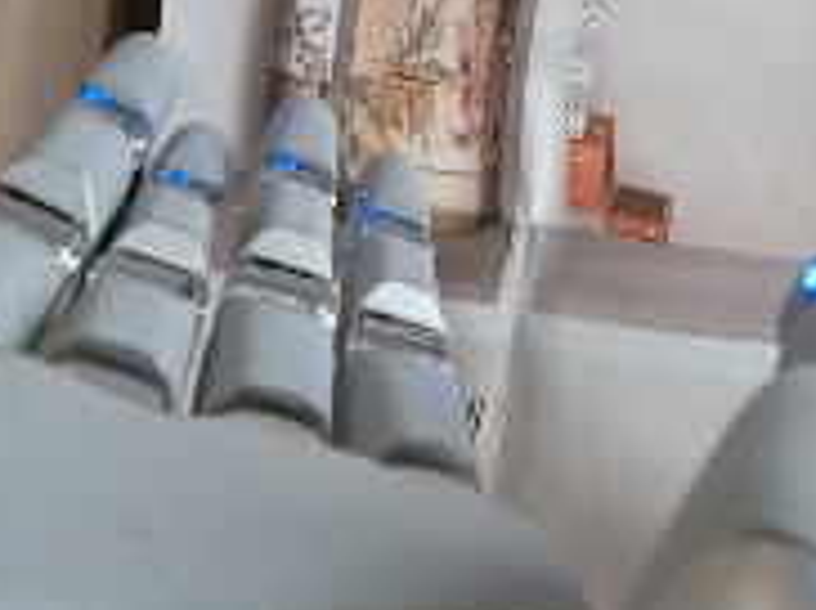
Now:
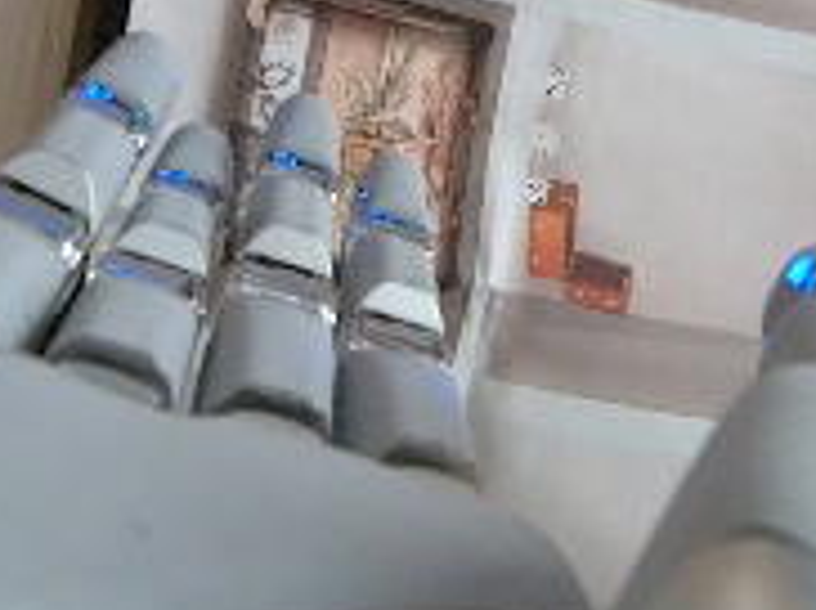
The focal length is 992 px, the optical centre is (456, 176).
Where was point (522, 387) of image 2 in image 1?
[567, 320]
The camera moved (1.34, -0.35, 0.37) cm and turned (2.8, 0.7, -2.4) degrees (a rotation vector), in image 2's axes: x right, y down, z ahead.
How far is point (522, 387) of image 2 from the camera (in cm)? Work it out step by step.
In image 1: (567, 320)
Lens distortion: small, but non-square pixels can throw off triangulation
Depth by eye ≈ 48.9 cm
